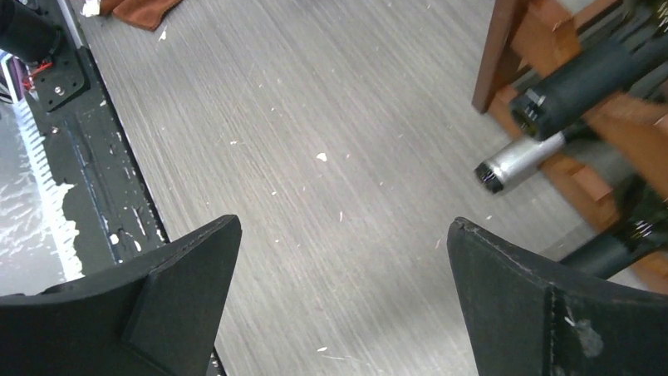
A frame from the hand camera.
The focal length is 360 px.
To push the bottle seen at [659, 32] away from the black cap seen at [485, 174], should I put my hand on the left or right side of the bottle seen at [659, 32], as seen from the camera?
(a) left
(b) right
a
Which way, right or left, would I slide the gripper in a photo edit to move it away from the bottle seen at [659, 32]?
(a) left
(b) right
a
Is a small leftward camera yaw a good way to centre the rack seen at [654, 132]?
(a) yes
(b) no
b
